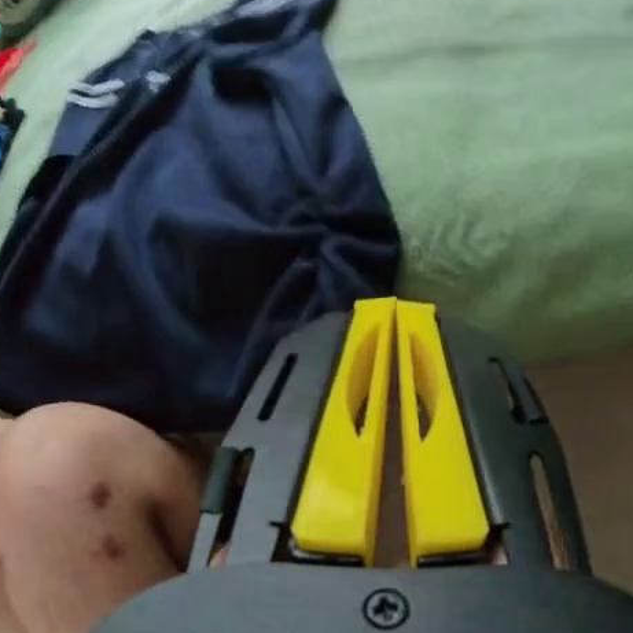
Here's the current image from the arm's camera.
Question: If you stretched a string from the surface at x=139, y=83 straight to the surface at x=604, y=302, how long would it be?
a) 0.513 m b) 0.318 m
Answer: a

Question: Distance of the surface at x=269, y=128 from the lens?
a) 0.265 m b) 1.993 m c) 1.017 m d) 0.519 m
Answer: a

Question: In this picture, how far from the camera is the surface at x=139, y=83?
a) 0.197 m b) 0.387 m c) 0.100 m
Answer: b

